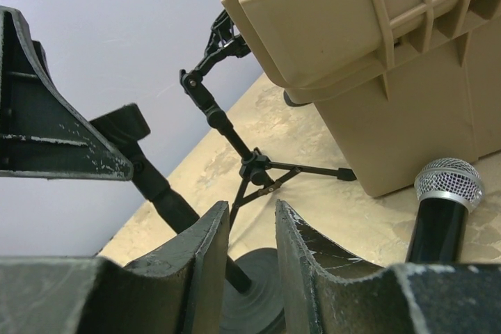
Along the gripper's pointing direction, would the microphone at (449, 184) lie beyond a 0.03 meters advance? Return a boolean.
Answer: true
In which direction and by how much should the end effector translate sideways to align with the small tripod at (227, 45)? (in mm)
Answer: Best guess: 22 millimeters to the left.
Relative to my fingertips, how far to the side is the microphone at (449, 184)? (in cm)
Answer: It comes to 16.1 centimeters to the right.
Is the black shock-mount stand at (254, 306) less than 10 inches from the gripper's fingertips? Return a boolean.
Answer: true
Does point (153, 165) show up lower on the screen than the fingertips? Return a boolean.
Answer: False.
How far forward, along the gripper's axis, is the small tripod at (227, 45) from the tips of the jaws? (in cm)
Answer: 21.2 centimeters.
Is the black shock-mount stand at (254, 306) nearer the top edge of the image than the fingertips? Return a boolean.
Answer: False.
